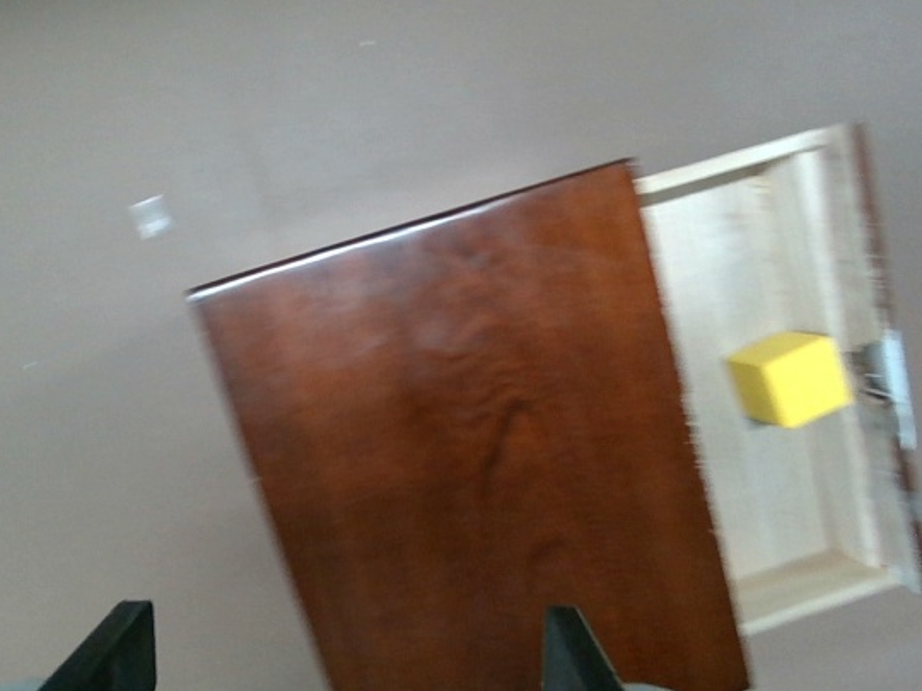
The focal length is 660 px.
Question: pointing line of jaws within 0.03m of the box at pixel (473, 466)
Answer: Nope.

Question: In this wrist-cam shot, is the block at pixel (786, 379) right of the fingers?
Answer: Yep.

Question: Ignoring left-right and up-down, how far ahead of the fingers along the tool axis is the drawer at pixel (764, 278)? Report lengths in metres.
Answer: Around 0.319m to go.

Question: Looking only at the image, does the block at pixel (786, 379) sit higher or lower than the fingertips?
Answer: In the image, the block at pixel (786, 379) appears higher than the fingertips.

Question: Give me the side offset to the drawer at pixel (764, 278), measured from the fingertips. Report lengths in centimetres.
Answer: Should be 27.7cm right.

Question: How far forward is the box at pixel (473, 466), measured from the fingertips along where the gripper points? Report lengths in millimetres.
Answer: Estimated 219mm.

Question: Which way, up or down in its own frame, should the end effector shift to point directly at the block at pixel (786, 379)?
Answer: It's up.

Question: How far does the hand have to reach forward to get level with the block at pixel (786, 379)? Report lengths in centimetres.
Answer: 28.0cm from the fingertips.

